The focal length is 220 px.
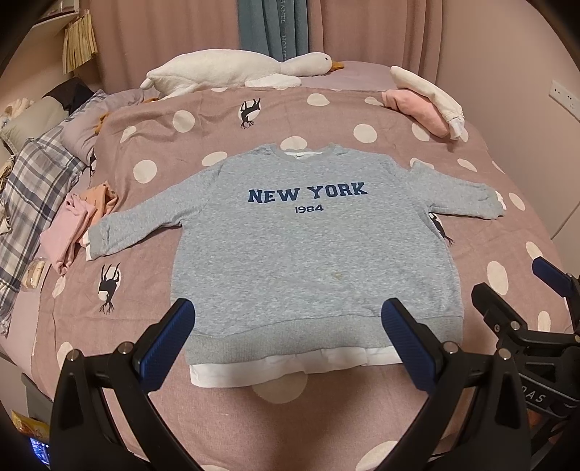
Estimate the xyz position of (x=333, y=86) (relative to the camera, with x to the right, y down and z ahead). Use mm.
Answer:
(166, -592, 720)

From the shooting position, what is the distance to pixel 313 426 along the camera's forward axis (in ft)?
0.582

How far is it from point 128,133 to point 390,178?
0.722 meters

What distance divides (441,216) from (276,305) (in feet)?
1.157

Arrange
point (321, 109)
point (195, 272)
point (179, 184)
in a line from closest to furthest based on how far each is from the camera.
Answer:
point (195, 272) < point (179, 184) < point (321, 109)

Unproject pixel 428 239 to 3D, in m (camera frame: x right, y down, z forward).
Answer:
(0.229, 0.004, 0.322)

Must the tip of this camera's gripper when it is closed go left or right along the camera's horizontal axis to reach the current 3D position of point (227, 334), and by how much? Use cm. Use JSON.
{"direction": "left", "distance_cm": 7.6}

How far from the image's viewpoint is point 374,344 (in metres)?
0.234

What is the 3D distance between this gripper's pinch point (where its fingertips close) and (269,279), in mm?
166

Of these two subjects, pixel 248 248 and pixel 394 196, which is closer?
pixel 248 248

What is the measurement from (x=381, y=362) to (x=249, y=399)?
0.525 feet

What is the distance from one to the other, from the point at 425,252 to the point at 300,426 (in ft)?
0.997

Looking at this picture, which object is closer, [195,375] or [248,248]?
[195,375]

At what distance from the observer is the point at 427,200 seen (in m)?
0.374

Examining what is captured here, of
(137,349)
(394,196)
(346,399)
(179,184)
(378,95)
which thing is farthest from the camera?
(378,95)

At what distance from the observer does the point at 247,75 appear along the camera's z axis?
61.6cm

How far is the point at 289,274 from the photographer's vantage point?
29.9 cm

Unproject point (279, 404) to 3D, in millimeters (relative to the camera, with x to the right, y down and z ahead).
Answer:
(-14, 188, 197)

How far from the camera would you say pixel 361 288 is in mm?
284

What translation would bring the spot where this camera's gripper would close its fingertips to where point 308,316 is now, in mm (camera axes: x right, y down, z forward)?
(21, 59, 121)

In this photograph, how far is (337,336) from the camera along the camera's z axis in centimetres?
23.5

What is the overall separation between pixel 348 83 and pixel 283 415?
40.90 inches

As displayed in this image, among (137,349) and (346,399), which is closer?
(137,349)

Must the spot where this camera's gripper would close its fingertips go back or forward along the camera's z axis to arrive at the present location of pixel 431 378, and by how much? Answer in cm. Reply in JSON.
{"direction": "back", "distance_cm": 7.6}

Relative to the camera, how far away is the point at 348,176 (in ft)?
1.424

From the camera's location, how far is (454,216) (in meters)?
0.365

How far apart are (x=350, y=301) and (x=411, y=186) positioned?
282 millimetres
